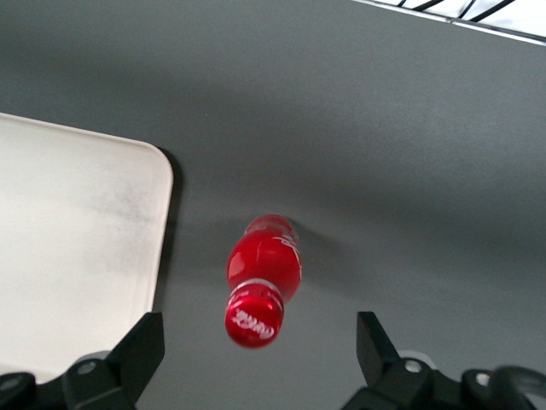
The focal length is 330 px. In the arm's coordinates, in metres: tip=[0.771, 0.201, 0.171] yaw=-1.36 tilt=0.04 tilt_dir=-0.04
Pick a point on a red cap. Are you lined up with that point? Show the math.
Red cap: pixel (254, 319)
Going straight down, the gripper lands at: (256, 318)
Error right in the picture ~ -0.001 m
Error up in the picture ~ 0.002 m
Picture right, in the arm's axes = (cos(yaw), sin(yaw)) = (cos(-1.36), sin(-1.36)) = (0.209, -0.978)
Picture up, in the arm's axes = (-sin(yaw), cos(yaw)) = (0.978, 0.209)
Move = error right * picture right + error up * picture up = -0.001 * (0.209, -0.978) + 0.002 * (0.978, 0.209) = (0.002, 0.001) m
Target = tip + move = (0.771, 0.201) + (0.002, 0.001) = (0.773, 0.202) m
Distance to move = sqrt(0.002**2 + 0.001**2) = 0.002 m
Lined up (within 0.02 m)? 0.002 < 0.02, so yes
